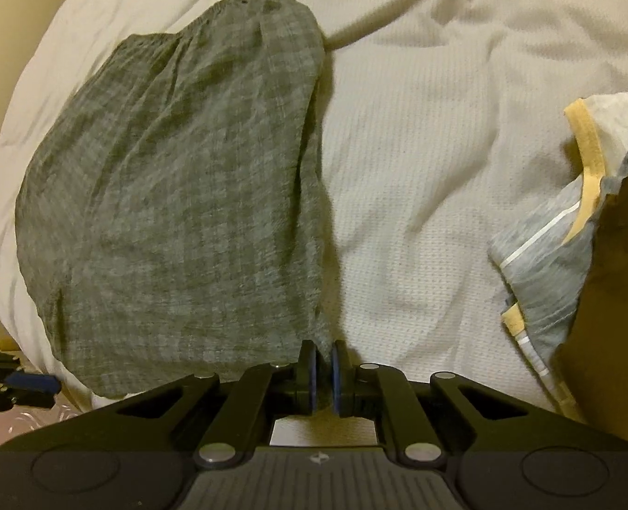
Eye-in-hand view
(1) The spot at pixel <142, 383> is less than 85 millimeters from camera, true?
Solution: Nope.
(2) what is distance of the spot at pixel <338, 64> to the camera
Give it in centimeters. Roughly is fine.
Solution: It's roughly 21 centimeters from the lens.
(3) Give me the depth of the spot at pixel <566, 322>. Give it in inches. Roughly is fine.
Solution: 5 inches or so.
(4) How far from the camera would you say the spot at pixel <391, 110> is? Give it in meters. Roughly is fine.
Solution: I'd estimate 0.18 meters.
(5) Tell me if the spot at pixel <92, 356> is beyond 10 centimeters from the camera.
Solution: Yep.
